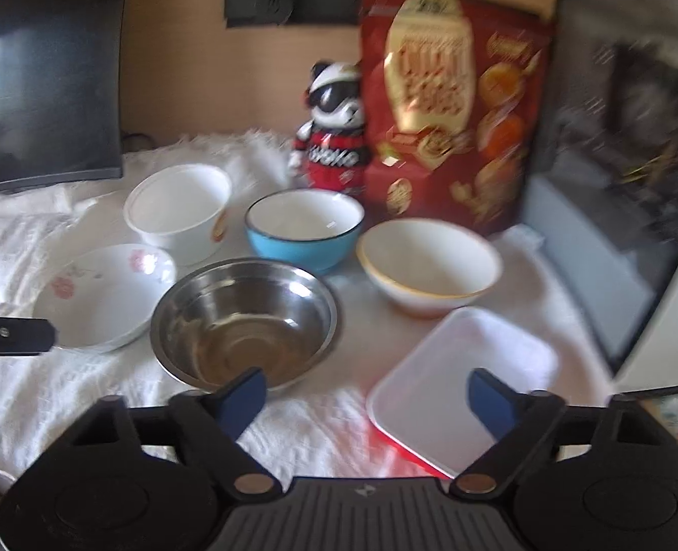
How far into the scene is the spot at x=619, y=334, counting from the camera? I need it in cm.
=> It's roughly 28.3 centimetres from the lens.
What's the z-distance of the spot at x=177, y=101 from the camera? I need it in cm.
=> About 56.6 centimetres from the camera.
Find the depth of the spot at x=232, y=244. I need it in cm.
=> About 50.7 centimetres.
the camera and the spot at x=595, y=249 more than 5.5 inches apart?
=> Yes
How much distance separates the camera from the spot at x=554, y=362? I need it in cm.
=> 33.2 centimetres from the camera.
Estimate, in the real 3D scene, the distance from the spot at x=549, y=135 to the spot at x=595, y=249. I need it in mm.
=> Around 205 millimetres, point to point.
